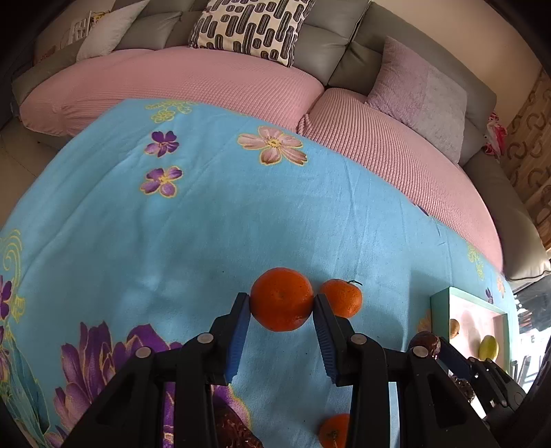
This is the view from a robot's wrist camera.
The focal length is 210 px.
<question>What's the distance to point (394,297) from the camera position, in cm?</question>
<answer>Approximately 19.2 centimeters.</answer>
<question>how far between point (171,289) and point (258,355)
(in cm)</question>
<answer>roughly 7.8 centimeters</answer>
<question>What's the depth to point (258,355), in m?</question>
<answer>Point (258,355) sits about 0.134 meters away.</answer>
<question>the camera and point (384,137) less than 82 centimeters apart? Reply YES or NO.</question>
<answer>YES</answer>
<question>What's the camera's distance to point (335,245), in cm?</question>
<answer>It's 19.8 centimeters away.</answer>
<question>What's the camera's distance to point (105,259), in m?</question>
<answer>That's 0.126 meters.</answer>
